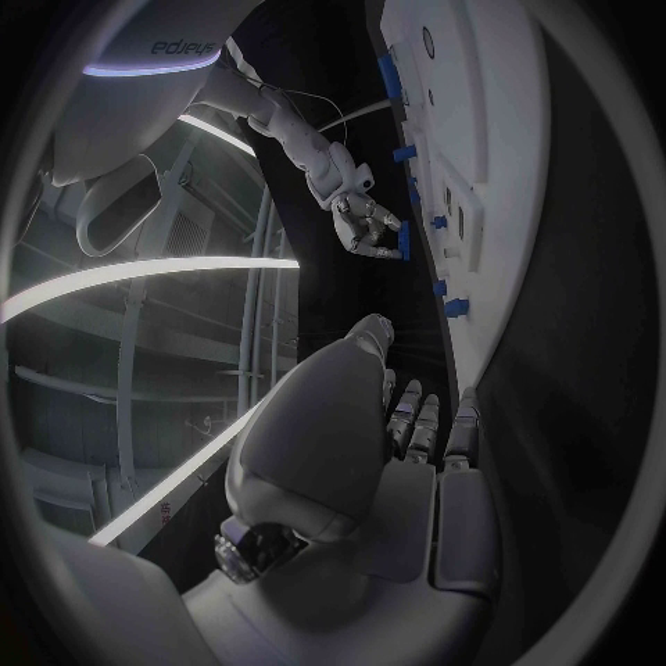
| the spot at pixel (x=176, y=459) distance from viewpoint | 62.3 inches. |
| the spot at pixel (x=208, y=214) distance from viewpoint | 80.5 inches. |
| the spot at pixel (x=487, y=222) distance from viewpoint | 3.2 inches. |
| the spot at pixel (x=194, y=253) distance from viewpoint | 74.1 inches. |
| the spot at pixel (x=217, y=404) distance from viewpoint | 81.6 inches. |
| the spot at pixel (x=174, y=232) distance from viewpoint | 64.5 inches. |
